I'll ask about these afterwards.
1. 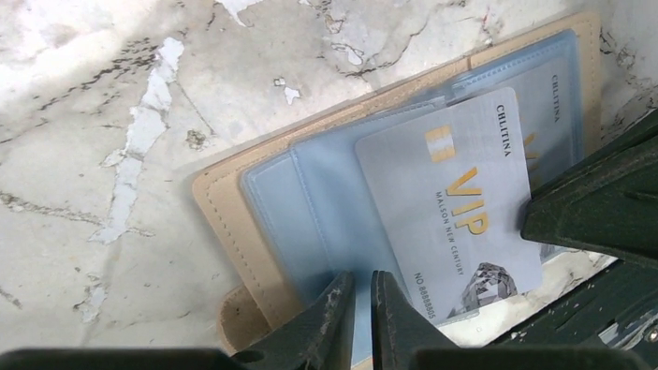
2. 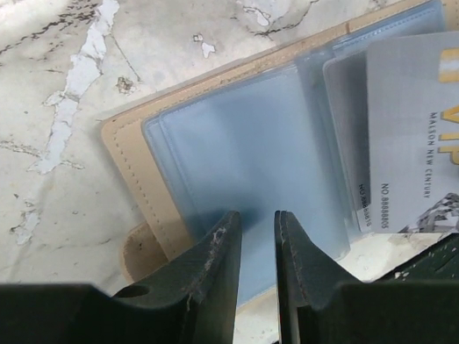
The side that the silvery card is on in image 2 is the right.
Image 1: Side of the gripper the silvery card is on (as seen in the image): right
